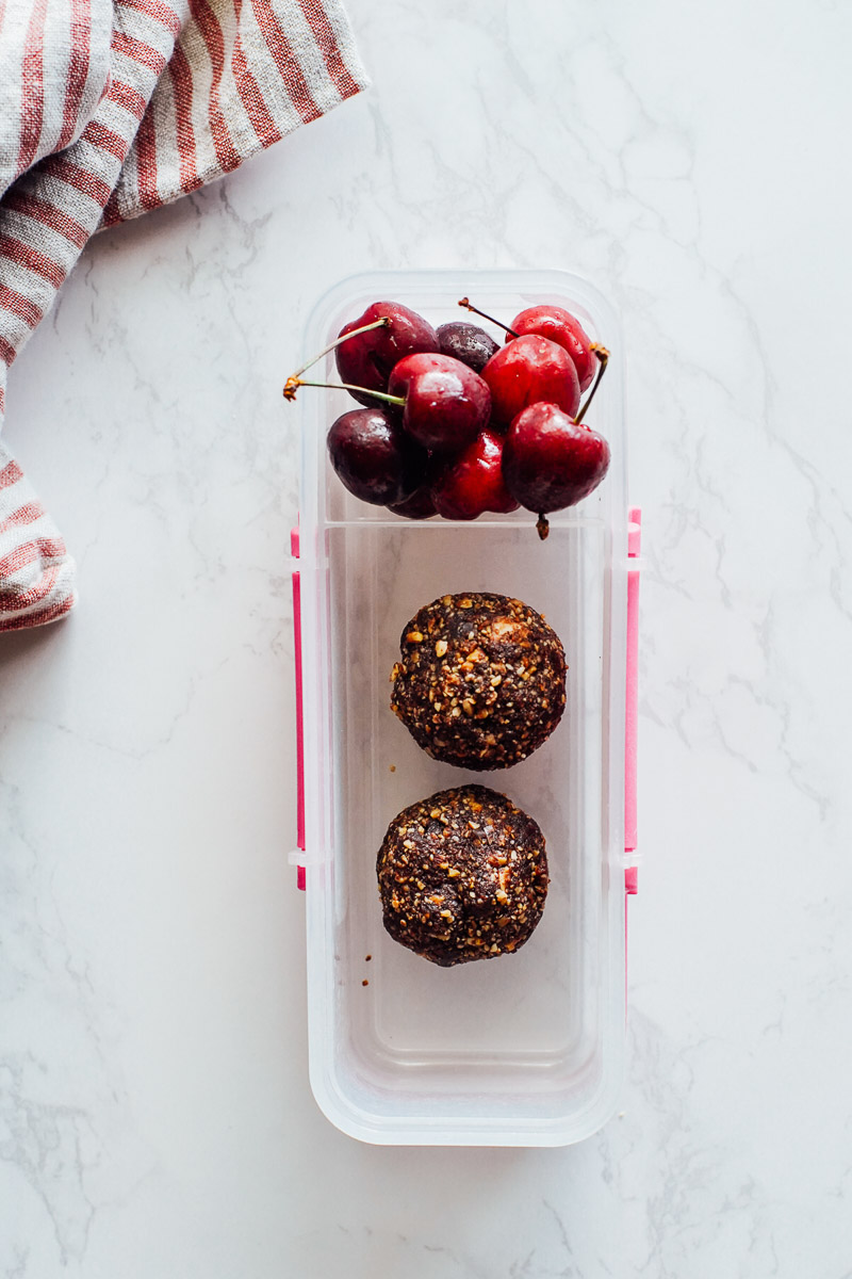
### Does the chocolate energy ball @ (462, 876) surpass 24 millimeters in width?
yes

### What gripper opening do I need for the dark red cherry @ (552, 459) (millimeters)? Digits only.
23

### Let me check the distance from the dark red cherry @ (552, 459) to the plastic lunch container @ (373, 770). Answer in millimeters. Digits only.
105

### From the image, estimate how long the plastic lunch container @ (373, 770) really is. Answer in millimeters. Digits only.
224

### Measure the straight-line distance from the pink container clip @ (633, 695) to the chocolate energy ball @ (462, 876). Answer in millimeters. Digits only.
61

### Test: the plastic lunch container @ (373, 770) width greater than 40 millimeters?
yes

